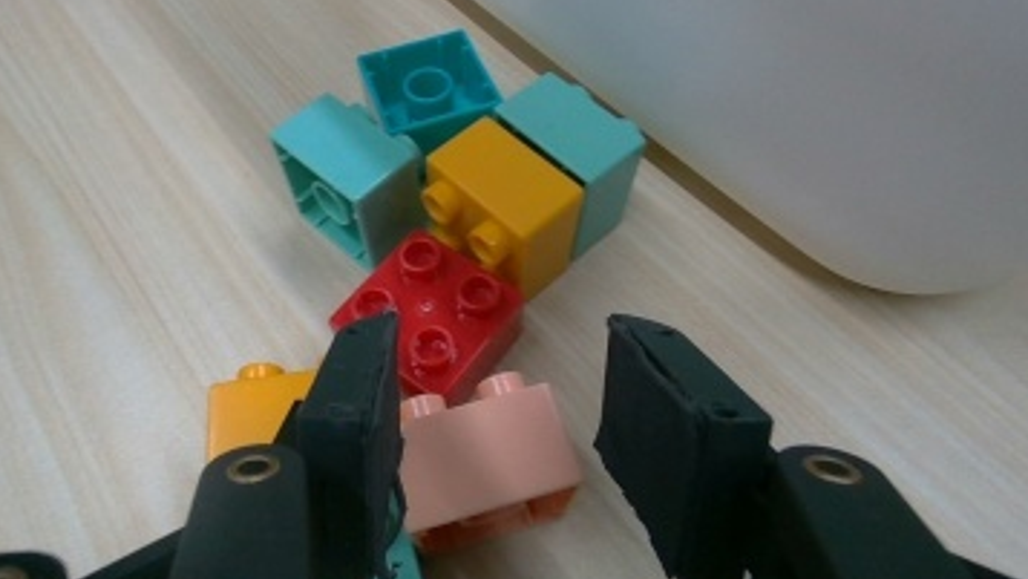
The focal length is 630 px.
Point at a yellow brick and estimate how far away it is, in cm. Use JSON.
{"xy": [502, 200], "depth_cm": 13.4}
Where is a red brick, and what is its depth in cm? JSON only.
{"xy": [436, 315], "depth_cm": 13.5}
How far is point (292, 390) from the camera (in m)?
0.108
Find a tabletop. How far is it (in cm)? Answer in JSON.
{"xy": [56, 237], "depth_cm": 17.5}
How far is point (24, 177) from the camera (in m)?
0.187
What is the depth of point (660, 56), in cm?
14.7
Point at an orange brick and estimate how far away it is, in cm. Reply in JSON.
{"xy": [249, 410], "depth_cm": 11.2}
